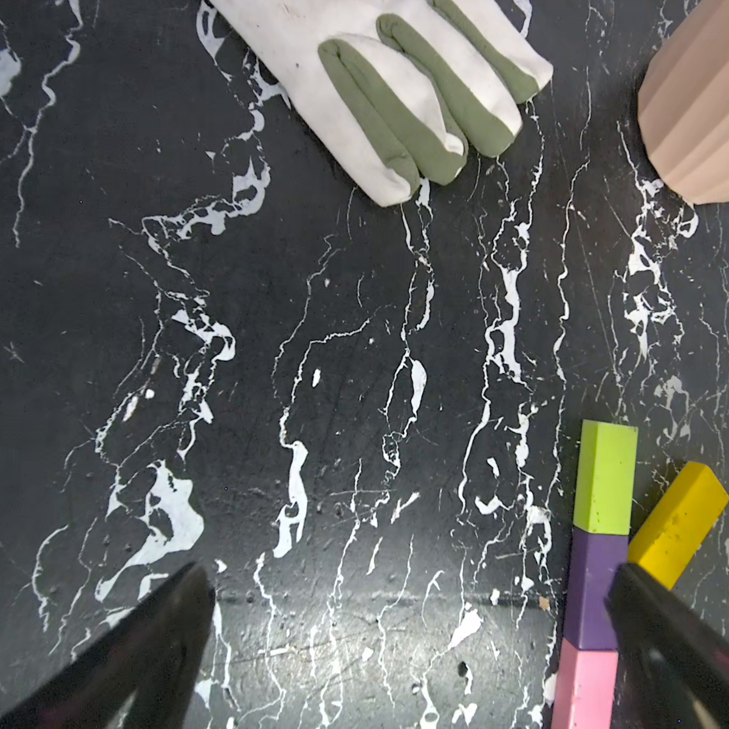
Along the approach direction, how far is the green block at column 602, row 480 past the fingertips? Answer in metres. Roughly 0.120m ahead of the tips.
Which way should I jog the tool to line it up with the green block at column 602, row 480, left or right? Hmm, right.
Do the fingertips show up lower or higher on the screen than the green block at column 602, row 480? The fingertips are lower in the picture.
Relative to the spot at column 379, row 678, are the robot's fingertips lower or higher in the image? The robot's fingertips are higher in the image.
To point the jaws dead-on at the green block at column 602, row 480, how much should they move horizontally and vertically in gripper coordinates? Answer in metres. Shift 0.109m to the right and 0.081m down.
